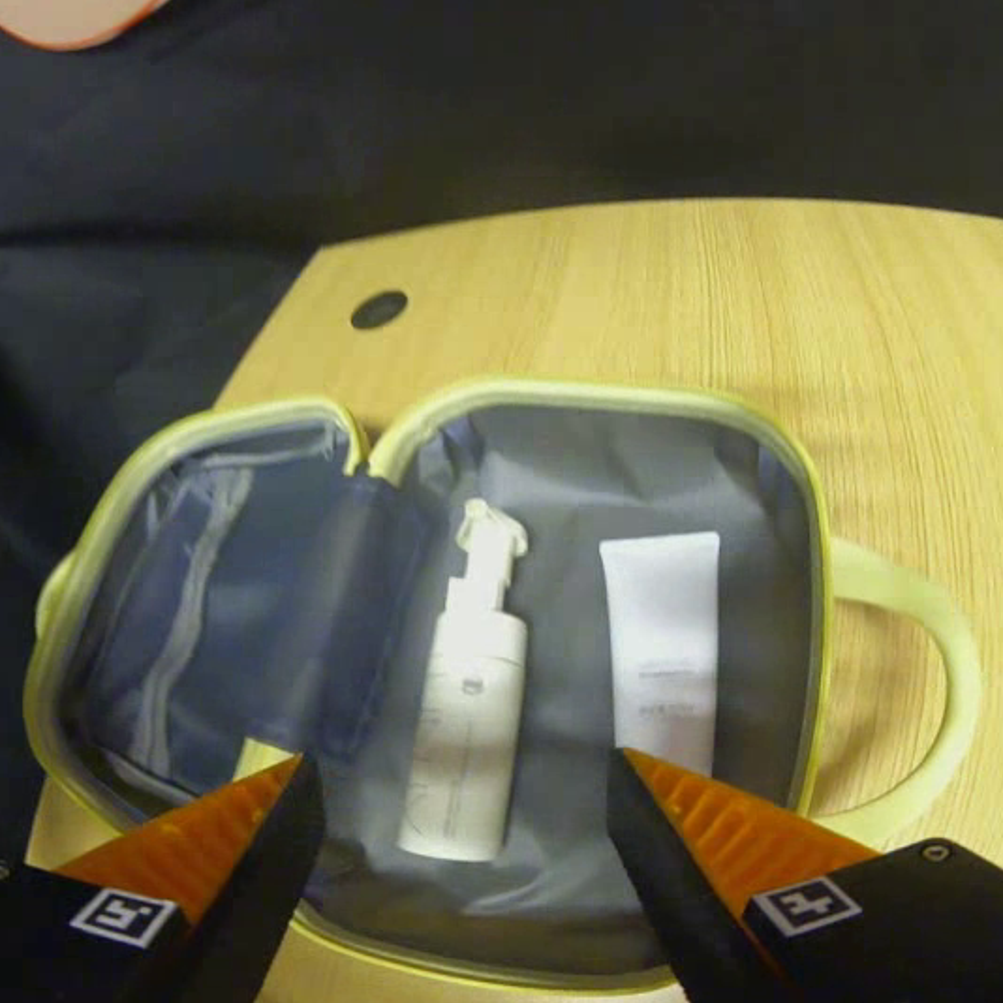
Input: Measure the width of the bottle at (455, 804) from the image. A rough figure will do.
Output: Close to 4 cm.
